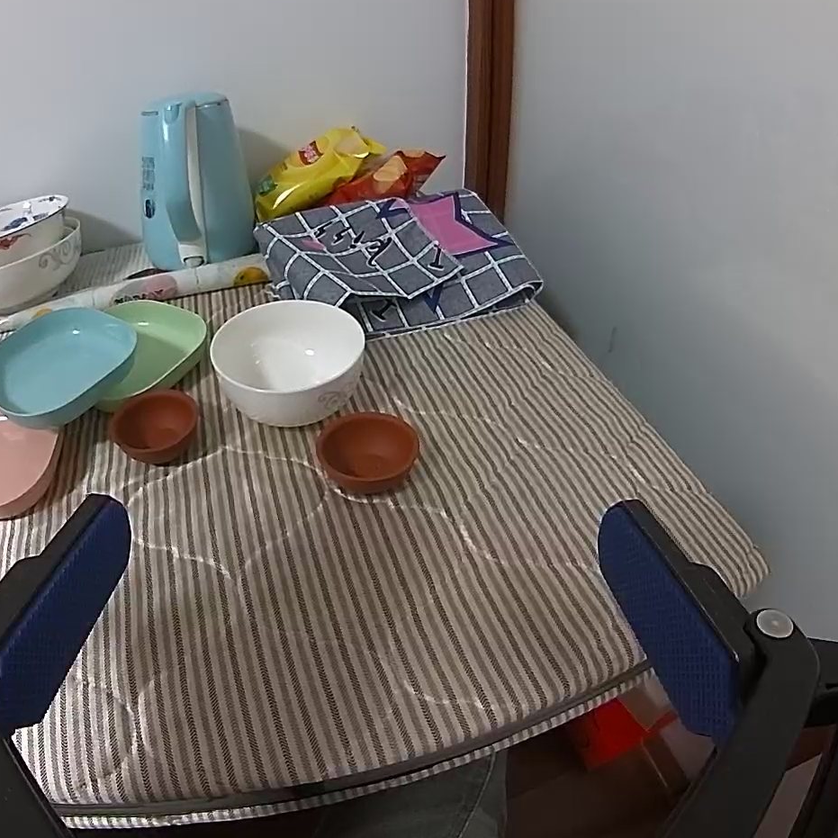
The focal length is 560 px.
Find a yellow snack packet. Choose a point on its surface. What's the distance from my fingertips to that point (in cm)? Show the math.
Where the fingertips would meet: at (369, 495), depth ≈ 12.9 cm
Yellow snack packet: at (331, 161), depth ≈ 67.4 cm
Forward = object depth - fingertip depth = 67.4 - 12.9 = 54.5 cm
Right of the fingertips ≈ -4.4 cm
Down from the fingertips ≈ -26.6 cm
Straight-line distance = √(forward² + right² + down²) = √(54.5² + (-4.4)² + (-26.6)²) = 60.8 cm
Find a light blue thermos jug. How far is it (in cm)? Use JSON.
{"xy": [196, 193], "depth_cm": 58.4}
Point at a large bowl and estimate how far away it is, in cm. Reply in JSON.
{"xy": [11, 287], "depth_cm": 53.3}
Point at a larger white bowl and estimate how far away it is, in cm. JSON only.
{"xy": [286, 360], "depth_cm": 47.4}
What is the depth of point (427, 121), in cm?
78.8
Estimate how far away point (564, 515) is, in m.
0.359
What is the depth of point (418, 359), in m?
0.511
